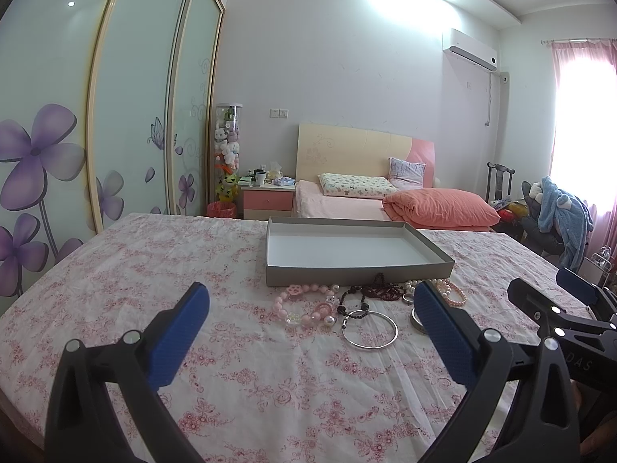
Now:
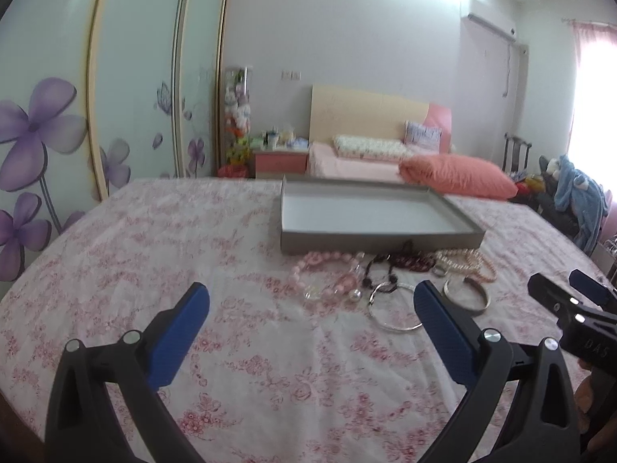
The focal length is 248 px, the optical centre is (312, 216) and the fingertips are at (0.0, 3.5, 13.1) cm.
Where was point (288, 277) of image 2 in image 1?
[272, 306]
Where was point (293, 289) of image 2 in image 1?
[276, 316]
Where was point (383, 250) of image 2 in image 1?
[357, 281]
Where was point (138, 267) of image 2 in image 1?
[140, 294]
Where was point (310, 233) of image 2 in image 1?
[292, 268]
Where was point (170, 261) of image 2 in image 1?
[168, 290]
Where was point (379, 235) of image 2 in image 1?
[355, 268]
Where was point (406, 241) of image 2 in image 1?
[378, 274]
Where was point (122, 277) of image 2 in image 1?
[125, 302]
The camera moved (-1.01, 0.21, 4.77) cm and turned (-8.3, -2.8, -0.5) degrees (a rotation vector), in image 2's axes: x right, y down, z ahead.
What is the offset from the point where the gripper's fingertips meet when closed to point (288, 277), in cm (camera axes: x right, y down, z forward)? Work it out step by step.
Match in image 1: (272, 306)
Lens distortion: too large to triangulate
Depth by eye ≈ 27.4 cm
Right of the camera ≈ -2.8 cm
Down from the camera ≈ 6.9 cm
From the fingertips = (right, down, depth) - fingertips = (-2.8, 6.9, 27.4) - (0.0, 3.5, 13.1) = (-2.8, 3.4, 14.3) cm
Would closing now pinch that exact spot? no
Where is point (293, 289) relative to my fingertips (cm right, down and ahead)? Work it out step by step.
Match in image 1: (276, 316)
Lens distortion: too large to triangulate
Depth by eye ≈ 25.8 cm
Right of the camera ≈ -2.0 cm
Down from the camera ≈ 7.9 cm
From the fingertips = (right, down, depth) - fingertips = (-2.0, 7.9, 25.8) - (0.0, 3.5, 13.1) = (-2.0, 4.4, 12.7) cm
Would closing now pinch that exact spot? no
